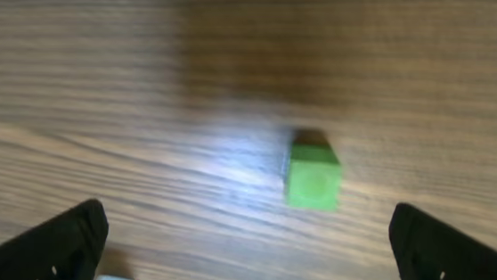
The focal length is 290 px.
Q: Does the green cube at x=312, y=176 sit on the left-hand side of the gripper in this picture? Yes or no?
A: No
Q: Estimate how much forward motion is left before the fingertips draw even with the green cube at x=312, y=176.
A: 5.1 cm in the pointing direction.
